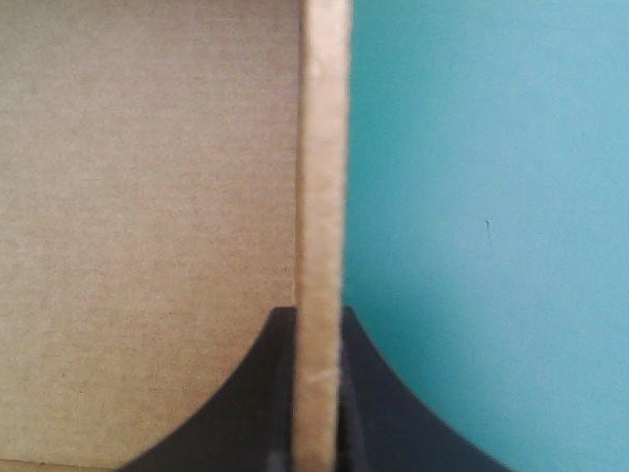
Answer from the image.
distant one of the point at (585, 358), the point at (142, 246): point at (585, 358)
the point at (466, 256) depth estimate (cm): 34
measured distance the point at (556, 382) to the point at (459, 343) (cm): 6
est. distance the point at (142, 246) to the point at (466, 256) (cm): 24
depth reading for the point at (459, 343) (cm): 33
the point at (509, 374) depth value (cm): 31
